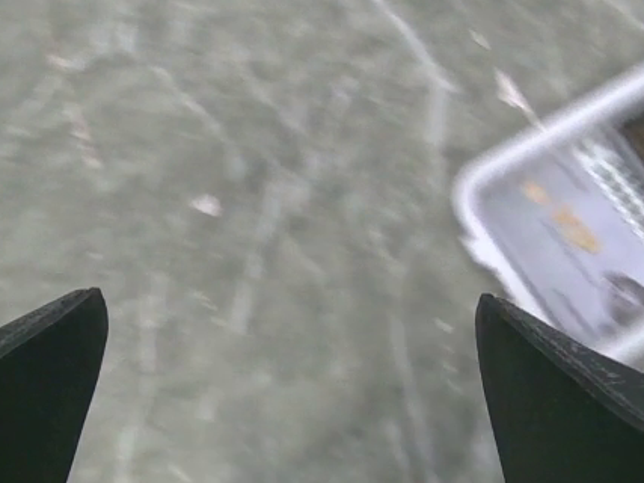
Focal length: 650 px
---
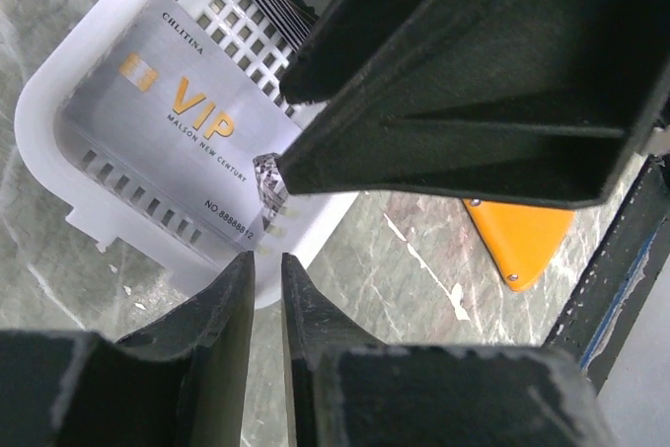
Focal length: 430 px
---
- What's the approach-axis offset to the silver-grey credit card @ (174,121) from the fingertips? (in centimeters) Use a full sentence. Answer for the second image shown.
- The approach depth from the fingertips to the silver-grey credit card @ (174,121) is about 4.1 centimeters.
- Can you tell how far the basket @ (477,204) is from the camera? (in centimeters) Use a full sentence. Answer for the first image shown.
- The camera is separated from the basket @ (477,204) by 31.2 centimeters.
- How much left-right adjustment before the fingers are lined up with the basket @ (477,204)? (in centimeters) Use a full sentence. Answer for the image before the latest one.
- The side-to-side move that centers the gripper on the basket @ (477,204) is 8.3 centimeters to the right.
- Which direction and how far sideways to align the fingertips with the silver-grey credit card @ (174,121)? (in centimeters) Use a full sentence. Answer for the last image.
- Taken left-right from the claw, the silver-grey credit card @ (174,121) is located 3.4 centimeters to the left.
